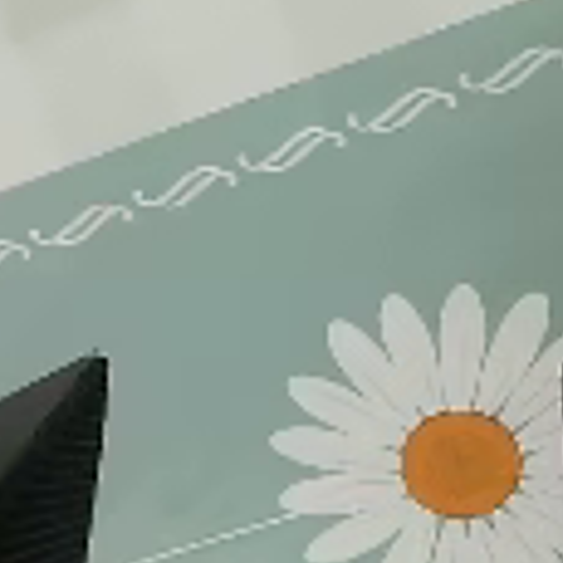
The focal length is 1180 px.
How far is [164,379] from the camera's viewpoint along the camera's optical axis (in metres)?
0.375

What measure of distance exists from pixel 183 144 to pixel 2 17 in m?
0.064

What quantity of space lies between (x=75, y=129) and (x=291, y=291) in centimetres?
8.1

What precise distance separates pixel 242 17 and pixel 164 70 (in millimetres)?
28

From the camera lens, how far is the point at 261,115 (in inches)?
13.57

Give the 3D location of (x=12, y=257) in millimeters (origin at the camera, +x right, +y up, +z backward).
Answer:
(-83, 8, -370)

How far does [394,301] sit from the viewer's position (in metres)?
0.357

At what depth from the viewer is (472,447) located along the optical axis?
36.8cm

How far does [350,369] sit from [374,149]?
70 mm

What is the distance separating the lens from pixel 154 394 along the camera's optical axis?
1.238 feet

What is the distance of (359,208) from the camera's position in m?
0.349

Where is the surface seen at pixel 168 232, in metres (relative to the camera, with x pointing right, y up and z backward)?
(-0.034, 0.015, -0.360)

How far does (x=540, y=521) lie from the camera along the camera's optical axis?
0.373 metres

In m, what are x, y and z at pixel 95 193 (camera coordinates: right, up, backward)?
(-0.056, 0.027, -0.360)

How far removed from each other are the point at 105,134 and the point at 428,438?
136 mm

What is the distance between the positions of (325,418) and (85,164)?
10.8 cm

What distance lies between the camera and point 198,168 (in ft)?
1.157

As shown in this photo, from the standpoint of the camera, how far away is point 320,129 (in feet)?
1.127
